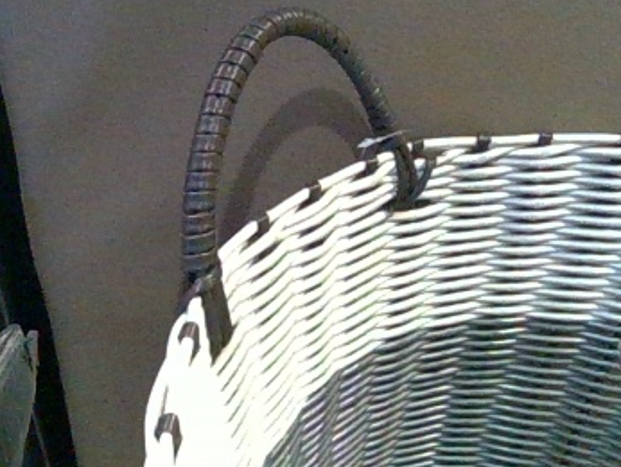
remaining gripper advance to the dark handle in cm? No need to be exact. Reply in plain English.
Close to 17 cm.

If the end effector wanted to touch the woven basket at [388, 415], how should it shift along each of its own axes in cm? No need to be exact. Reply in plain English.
Looks like 7 cm right, 26 cm down and 22 cm forward.

